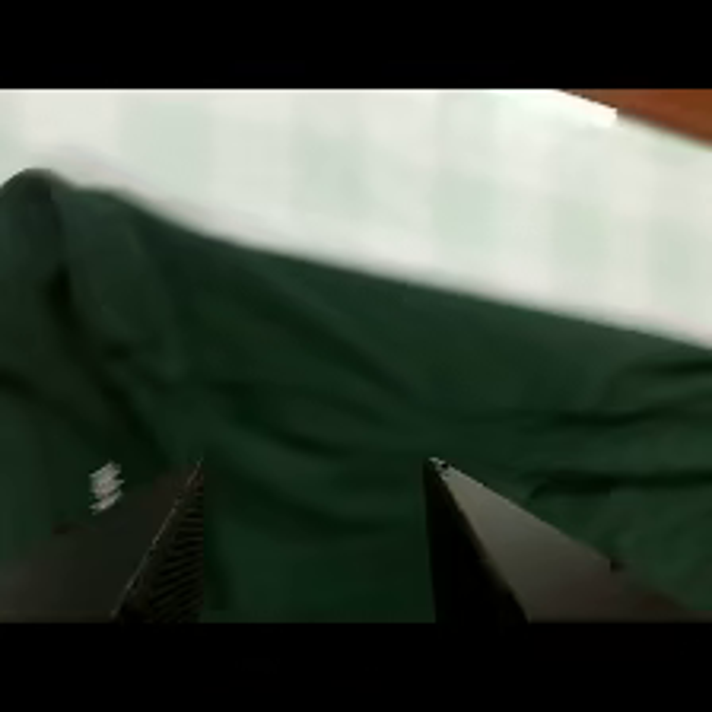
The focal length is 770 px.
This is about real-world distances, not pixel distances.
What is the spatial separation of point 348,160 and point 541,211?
0.365 ft

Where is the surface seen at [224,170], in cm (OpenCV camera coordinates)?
(-4.5, -8.4, 32.1)

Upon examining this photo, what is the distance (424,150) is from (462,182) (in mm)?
25

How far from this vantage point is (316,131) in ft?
1.107

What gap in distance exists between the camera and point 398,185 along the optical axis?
1.167 feet

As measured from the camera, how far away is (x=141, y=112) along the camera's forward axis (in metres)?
0.308

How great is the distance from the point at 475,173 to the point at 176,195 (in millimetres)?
149

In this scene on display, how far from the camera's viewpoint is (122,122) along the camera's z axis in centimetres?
30.5

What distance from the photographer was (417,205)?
36.0cm

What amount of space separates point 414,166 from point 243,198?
0.087 meters

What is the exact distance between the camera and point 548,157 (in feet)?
1.290

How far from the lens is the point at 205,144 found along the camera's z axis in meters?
0.318

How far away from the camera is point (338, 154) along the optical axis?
0.343 metres

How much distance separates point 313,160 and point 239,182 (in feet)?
0.119

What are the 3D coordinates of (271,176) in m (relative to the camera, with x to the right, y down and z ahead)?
(-0.026, -0.083, 0.330)

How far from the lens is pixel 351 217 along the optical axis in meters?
0.344

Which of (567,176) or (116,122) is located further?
(567,176)

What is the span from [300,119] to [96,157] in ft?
0.295

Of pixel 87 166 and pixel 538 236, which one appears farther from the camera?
pixel 538 236

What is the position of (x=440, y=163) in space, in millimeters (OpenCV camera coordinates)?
(52, -98, 365)
